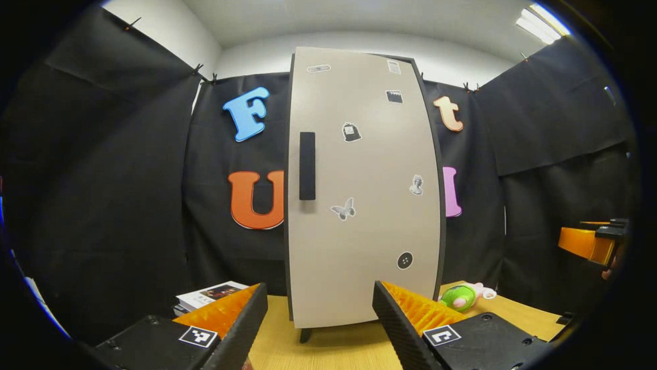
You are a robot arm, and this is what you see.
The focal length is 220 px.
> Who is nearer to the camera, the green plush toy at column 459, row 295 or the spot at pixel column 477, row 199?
The green plush toy at column 459, row 295 sits closer.
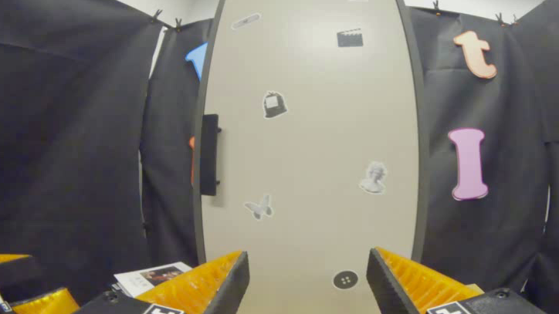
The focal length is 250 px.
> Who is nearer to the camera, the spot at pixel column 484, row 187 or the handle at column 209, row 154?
The handle at column 209, row 154 sits closer.
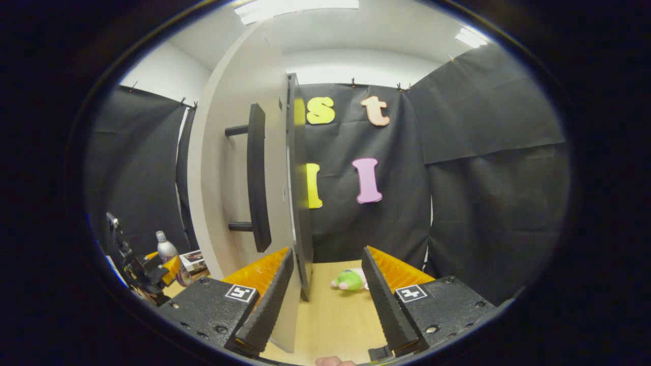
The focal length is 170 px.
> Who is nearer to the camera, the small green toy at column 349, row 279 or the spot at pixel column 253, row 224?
The spot at pixel column 253, row 224 sits closer.
